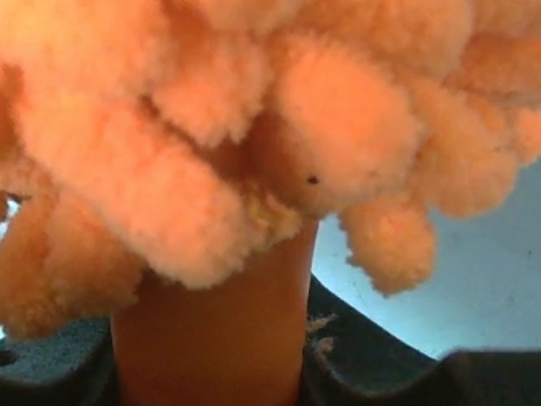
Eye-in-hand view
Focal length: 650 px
### Depth reading at the spot at pixel <272, 260>? (Unit: cm) Number only.
7.2

### Depth reading at the spot at pixel <465, 281>? (Unit: cm) Number only.
27.8

### does the spot at pixel <494, 15> sit closer to the lens than the spot at pixel <519, 403> does
Return a boolean.
False

### Could you estimate how far the spot at pixel <260, 166> is from the camera? (Unit: cm) Number only.
6.0

### Give me the range from the camera to the spot at pixel <387, 233>. (Unit: cm) Number only.
7.0

### What's the distance from my viewpoint to the spot at pixel <221, 229>? (Unit: cm) Number only.
5.4

### In the actual world, the spot at pixel <260, 166> is how far from the spot at pixel <494, 15>? (Unit: cm) Number only.
2.5

